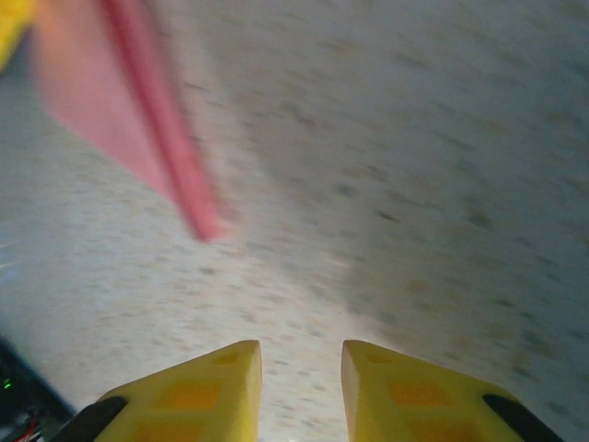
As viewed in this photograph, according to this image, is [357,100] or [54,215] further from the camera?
[54,215]

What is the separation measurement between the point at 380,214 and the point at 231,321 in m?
0.079

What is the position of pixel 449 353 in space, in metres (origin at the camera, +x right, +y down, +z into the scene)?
(0.038, 0.032, 0.089)

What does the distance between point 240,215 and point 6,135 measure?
0.655 ft

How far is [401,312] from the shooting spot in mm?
94

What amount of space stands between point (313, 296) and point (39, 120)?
180mm

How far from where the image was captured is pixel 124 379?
225mm

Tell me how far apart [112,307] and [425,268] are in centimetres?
18.1

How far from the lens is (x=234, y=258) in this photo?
5.02 inches

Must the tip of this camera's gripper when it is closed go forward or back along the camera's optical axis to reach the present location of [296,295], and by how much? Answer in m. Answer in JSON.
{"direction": "forward", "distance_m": 0.022}

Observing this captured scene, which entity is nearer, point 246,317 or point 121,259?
point 246,317

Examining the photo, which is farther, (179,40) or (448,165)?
(179,40)

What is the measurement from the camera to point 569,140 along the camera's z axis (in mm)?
64

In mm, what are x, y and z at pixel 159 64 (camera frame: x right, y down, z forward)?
(-46, -54, 121)

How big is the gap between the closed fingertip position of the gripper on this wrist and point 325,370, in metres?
0.029

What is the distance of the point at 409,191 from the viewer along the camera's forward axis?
8.3cm

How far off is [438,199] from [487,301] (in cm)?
2.6

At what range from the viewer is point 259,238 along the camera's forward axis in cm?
11.7

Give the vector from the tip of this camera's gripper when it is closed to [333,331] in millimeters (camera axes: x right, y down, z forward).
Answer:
(10, -2, 17)

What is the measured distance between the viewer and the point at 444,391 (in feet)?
0.216

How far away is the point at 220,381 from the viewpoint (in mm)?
70

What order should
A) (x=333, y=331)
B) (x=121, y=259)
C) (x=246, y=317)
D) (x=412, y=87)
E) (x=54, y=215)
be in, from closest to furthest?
(x=412, y=87), (x=333, y=331), (x=246, y=317), (x=121, y=259), (x=54, y=215)

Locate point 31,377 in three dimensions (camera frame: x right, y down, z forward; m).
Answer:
(-0.279, 0.161, 0.377)

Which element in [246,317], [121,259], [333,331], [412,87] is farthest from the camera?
[121,259]

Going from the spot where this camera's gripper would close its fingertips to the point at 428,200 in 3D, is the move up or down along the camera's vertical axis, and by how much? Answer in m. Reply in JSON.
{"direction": "up", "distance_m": 0.040}

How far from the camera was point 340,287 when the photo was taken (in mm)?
104

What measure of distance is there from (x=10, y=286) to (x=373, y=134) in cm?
37.8
